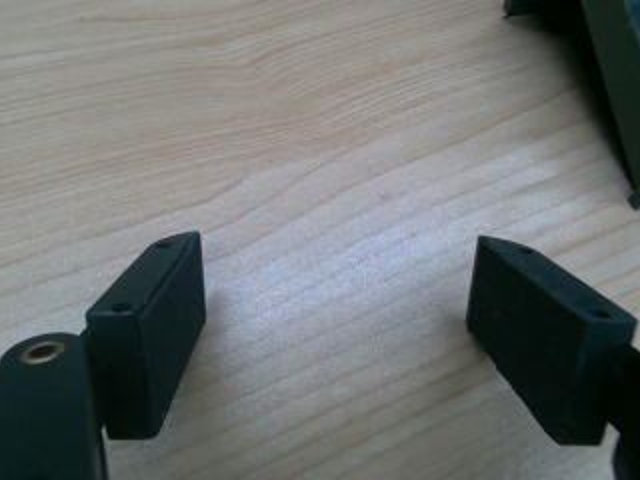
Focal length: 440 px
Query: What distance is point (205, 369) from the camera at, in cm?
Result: approximately 10.1 centimeters
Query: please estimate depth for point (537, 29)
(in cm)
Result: approximately 17.1 centimeters
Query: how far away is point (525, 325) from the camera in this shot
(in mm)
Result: approximately 76 millimeters
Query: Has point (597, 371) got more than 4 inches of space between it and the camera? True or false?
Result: false
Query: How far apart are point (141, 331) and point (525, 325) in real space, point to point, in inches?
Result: approximately 2.5 inches
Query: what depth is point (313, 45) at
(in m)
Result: approximately 0.158 meters
